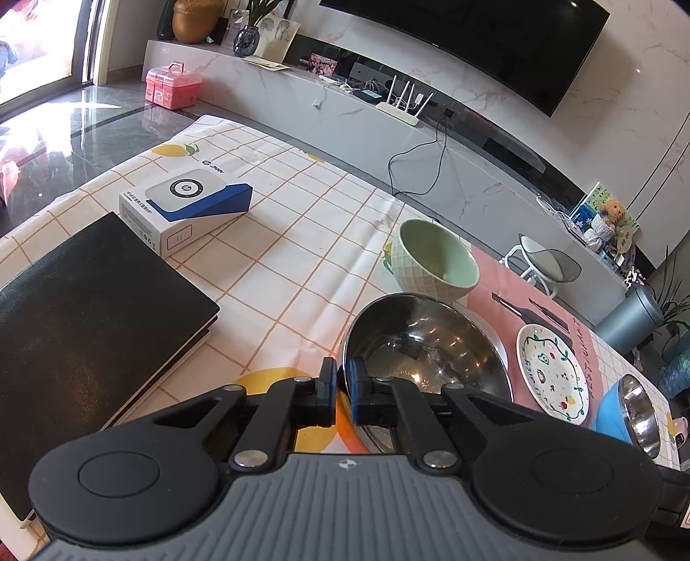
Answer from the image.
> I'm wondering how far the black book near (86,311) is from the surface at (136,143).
Roughly 1285 millimetres.
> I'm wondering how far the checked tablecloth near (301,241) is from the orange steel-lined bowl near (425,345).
Roughly 177 millimetres.
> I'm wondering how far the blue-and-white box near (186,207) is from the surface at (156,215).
Roughly 29 millimetres.
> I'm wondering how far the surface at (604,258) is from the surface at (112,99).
Roughly 2846 millimetres.
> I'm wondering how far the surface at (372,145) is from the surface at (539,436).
Roughly 1455 millimetres.
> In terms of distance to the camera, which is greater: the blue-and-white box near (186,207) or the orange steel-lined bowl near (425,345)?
The blue-and-white box.
